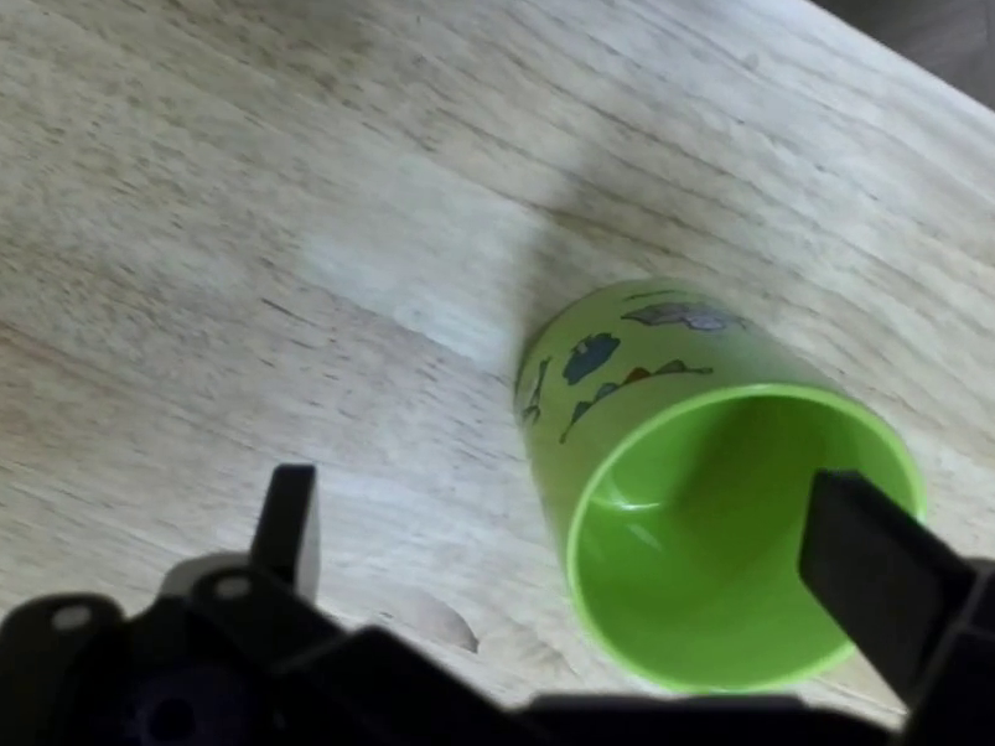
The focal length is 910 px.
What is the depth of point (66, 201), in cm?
27.8
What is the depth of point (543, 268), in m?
0.29
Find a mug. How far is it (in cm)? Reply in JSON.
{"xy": [714, 549], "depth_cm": 28.1}
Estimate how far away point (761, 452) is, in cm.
28.3
